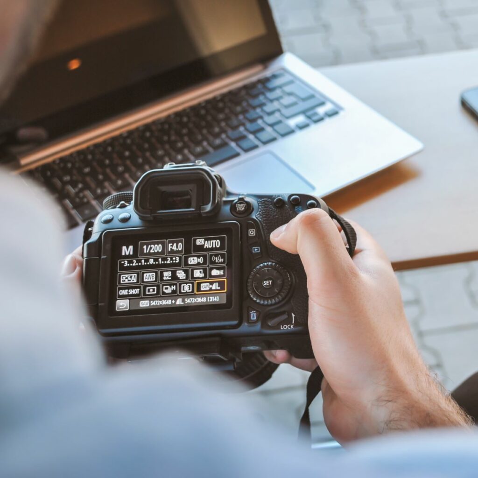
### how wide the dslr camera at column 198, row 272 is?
Approximately 14 centimeters.

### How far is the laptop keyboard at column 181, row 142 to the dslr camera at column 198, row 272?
Approximately 15 centimeters.

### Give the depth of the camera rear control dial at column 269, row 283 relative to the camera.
Approximately 51 centimeters.

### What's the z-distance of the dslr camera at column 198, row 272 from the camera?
Approximately 51 centimeters.

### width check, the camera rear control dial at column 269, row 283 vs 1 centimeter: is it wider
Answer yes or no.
Yes.

